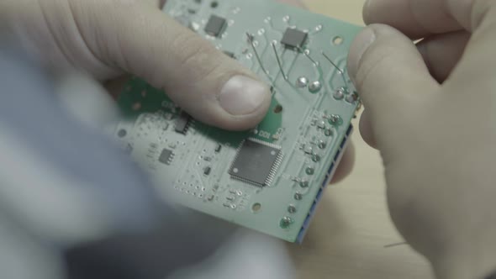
Measured across, the small black chip @ column 255, row 163 comes to 1.7 cm.
Based on the photo, the length of the component lead @ column 256, row 53 is estimated at 1.9 cm.
